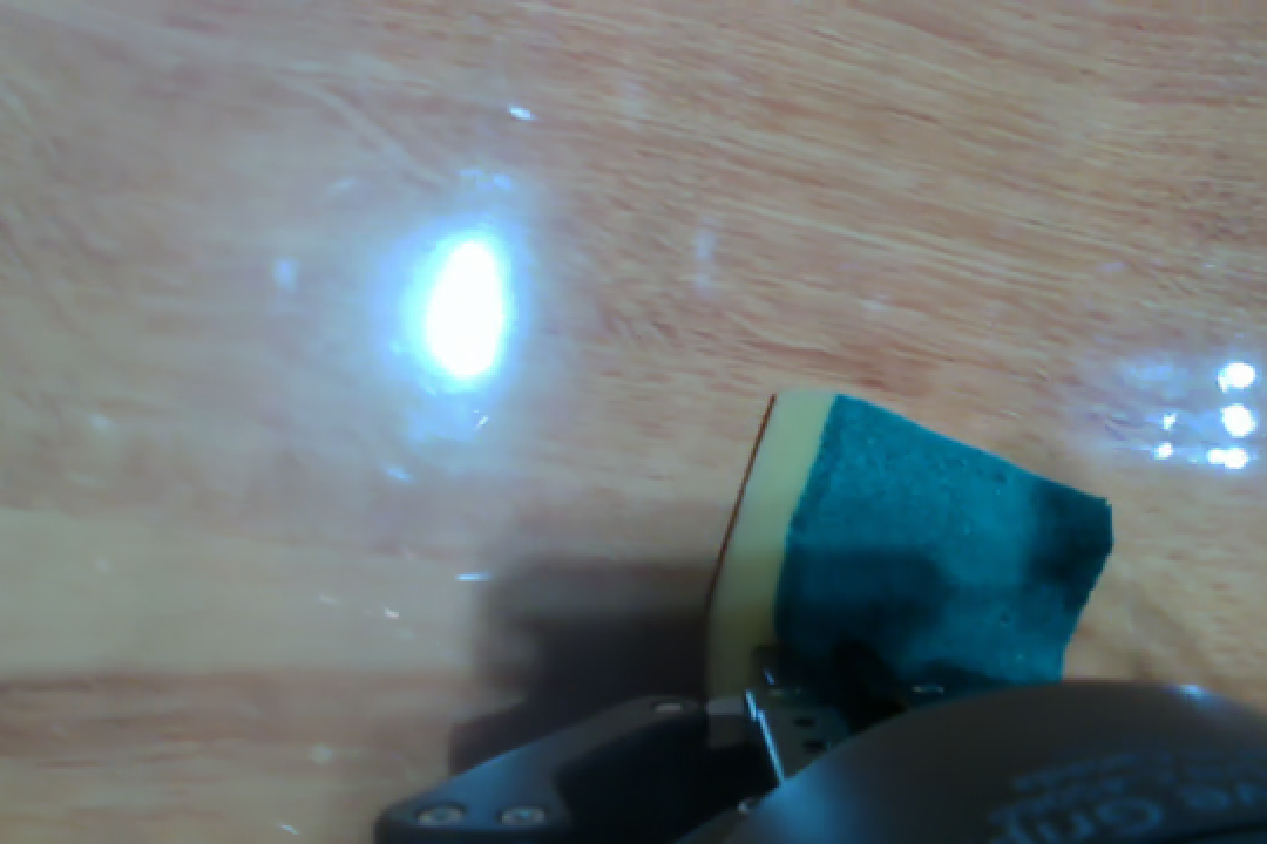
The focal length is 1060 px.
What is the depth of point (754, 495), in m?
0.236
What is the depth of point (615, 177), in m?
0.239
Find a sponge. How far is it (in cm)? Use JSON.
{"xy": [918, 554], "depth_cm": 22.1}
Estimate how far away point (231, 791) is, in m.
0.226
